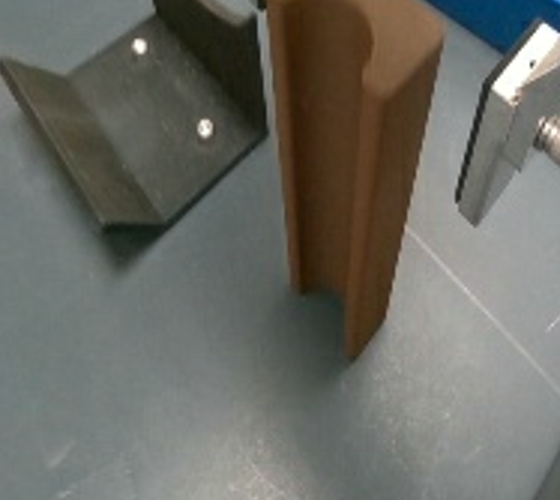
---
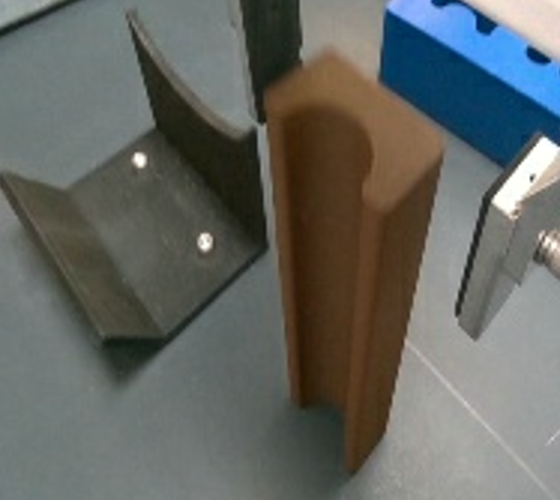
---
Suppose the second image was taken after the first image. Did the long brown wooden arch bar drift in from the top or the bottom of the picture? the top
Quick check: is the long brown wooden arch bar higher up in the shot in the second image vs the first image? no
